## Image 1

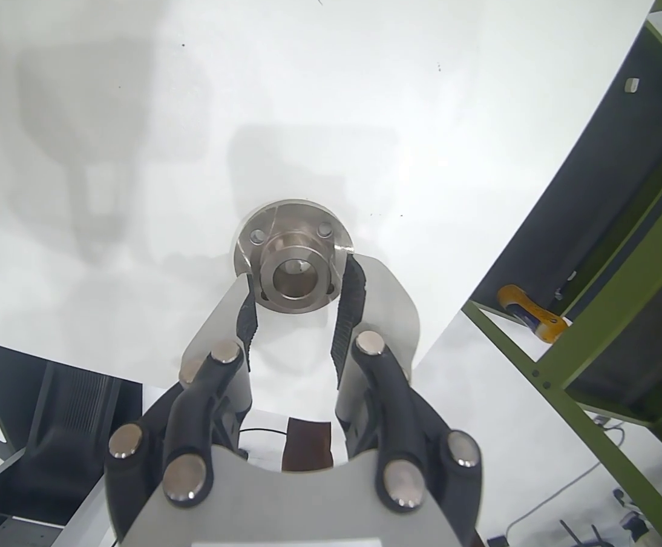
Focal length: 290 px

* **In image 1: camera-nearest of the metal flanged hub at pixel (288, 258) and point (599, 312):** The metal flanged hub at pixel (288, 258).
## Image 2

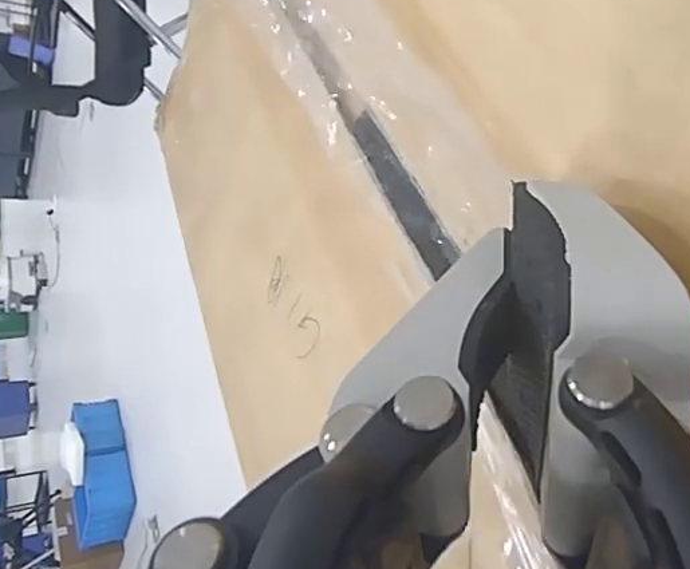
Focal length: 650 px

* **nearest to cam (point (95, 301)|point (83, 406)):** Point (83, 406).
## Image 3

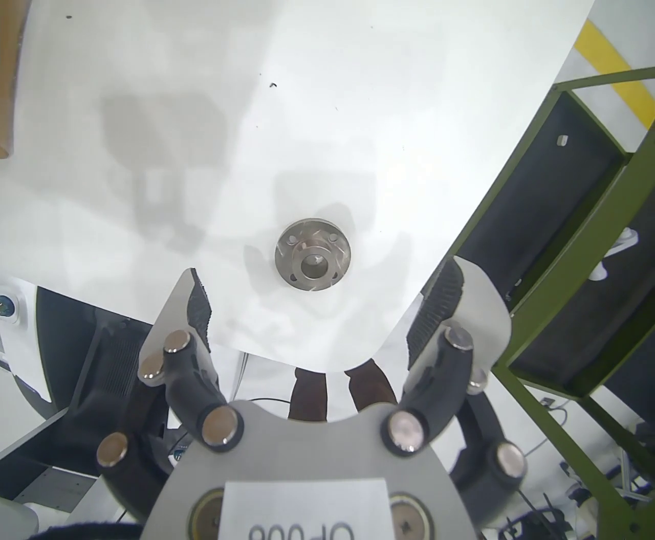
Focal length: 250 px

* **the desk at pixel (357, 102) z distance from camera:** 15.1 cm.
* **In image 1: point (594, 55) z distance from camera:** 12.1 cm.
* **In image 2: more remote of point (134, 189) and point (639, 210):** Point (134, 189).
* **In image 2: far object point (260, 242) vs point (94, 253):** Point (94, 253).
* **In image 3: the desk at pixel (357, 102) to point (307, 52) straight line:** 4.0 cm.
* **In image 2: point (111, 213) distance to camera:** 373.9 cm.
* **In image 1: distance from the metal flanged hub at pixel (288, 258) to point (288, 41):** 8.1 cm.
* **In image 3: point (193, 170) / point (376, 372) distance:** 81.0 cm.
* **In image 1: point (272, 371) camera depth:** 17.2 cm.
